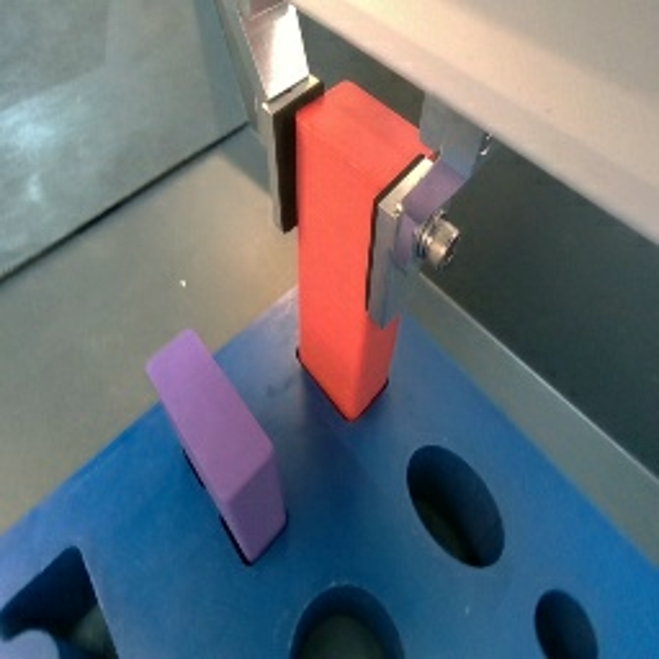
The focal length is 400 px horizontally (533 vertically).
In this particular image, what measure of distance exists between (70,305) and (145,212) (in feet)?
0.274

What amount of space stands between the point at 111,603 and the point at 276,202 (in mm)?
133

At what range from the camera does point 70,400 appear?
0.254 metres

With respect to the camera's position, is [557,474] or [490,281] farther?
[490,281]

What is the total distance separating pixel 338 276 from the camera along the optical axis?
145 millimetres

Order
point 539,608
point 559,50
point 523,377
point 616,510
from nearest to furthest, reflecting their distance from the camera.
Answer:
point 559,50 < point 539,608 < point 616,510 < point 523,377

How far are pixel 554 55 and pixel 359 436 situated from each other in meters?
0.146

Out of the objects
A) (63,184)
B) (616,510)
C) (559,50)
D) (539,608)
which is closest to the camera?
(559,50)

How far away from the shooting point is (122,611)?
15.4 cm

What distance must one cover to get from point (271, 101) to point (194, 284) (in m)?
0.194

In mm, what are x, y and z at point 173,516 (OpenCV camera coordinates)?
(-64, 60, 171)

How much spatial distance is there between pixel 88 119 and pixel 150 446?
0.811ft

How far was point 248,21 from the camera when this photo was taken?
116 millimetres

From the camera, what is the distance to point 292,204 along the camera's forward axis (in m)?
0.145

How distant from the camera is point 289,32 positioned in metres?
0.123

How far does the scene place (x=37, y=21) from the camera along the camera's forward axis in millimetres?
311

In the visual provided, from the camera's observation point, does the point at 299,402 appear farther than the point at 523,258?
No

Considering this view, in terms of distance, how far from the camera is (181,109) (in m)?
0.363

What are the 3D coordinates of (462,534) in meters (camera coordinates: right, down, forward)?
(0.072, 0.079, 0.206)

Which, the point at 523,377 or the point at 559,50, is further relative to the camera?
the point at 523,377

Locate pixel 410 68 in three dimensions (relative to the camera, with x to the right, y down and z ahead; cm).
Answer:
(1.8, -4.0, 8.2)

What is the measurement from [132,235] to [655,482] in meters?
0.379

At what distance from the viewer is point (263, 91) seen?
12.2cm
